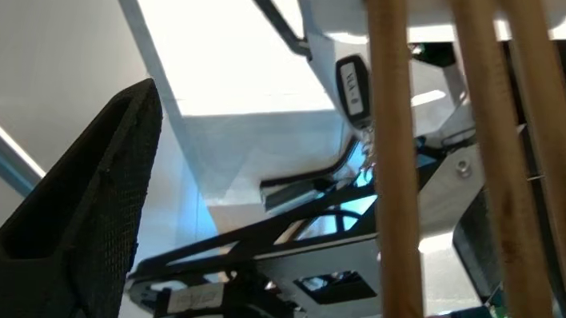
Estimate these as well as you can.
1. How far from the surface at [215, 114] is the surface at [455, 294] (cm)? A rough figure will do. Answer in a sentence.
Between the surface at [455, 294] and the surface at [215, 114], the distance is 85 cm.
2. How far away does the surface at [215, 114] sit from the point where this was shot (cm)? A rough figure will do. Answer in a sentence.
The distance between the lens and the surface at [215, 114] is 116 cm.
3. How far away does the surface at [220, 91] sit from the point where this was shot (cm)? A rough figure will do. Answer in a sentence.
The depth of the surface at [220, 91] is 108 cm.
